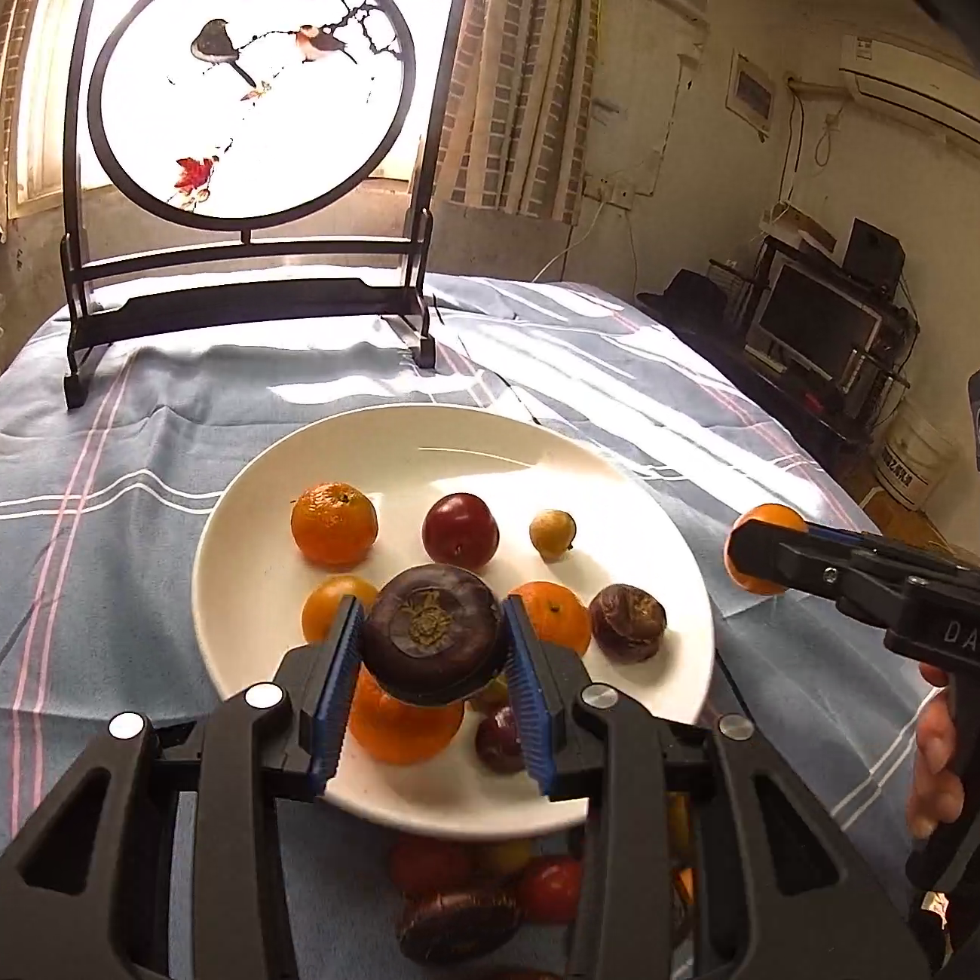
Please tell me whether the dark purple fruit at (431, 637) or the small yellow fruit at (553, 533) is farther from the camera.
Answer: The small yellow fruit.
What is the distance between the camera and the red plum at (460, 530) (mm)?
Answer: Approx. 224 millimetres.
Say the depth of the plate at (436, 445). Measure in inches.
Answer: Approx. 11.9 inches.
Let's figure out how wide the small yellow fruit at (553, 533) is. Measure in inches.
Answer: Approx. 1.1 inches.
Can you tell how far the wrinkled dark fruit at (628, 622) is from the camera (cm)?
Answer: Approx. 20.2 centimetres.
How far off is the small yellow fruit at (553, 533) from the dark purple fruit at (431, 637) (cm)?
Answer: Approx. 15.6 centimetres.
